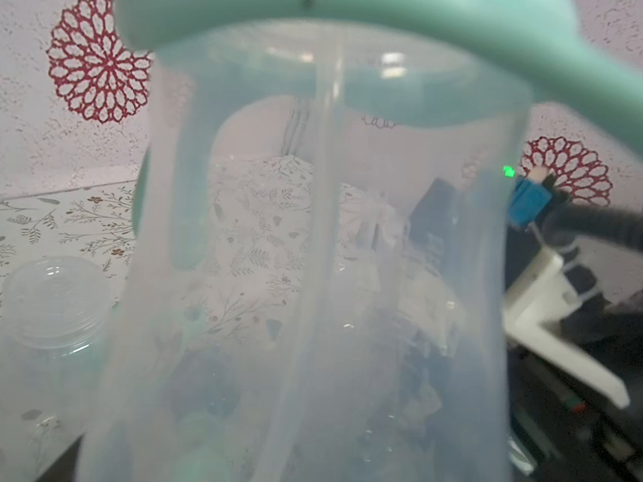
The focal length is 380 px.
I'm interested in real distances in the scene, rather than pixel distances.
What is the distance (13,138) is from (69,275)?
16.00 inches

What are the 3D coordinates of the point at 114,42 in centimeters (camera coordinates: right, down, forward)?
(-30.4, -27.3, 51.6)

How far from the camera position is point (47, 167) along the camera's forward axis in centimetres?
51.9

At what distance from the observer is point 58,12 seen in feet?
1.466

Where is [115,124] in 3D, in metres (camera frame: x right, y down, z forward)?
(-0.330, -0.175, 0.572)

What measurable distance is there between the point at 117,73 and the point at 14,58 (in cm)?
13.3

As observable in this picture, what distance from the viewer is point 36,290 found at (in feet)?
0.626

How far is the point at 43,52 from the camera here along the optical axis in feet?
1.490

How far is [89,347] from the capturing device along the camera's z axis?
7.80 inches

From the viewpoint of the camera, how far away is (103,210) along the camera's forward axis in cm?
50.3

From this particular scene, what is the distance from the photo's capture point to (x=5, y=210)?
43.7cm

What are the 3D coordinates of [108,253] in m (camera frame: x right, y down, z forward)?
(-0.259, 0.013, 0.440)

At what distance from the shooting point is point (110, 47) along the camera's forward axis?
51.6 cm

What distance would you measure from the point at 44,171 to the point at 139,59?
8.37 inches

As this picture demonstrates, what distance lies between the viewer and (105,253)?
1.437 ft

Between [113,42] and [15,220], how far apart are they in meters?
0.271
